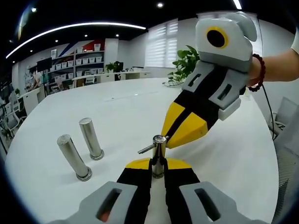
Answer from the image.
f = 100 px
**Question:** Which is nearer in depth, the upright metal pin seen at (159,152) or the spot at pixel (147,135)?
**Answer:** upright metal pin seen at (159,152)

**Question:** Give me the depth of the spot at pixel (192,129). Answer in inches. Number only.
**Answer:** 3.6

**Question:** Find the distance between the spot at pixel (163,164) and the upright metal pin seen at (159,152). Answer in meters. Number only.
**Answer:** 0.016

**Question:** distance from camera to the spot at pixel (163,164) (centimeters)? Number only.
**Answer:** 10.5

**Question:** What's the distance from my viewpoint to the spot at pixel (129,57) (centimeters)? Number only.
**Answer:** 493.9

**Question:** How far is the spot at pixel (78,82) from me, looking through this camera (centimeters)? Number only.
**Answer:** 375.3

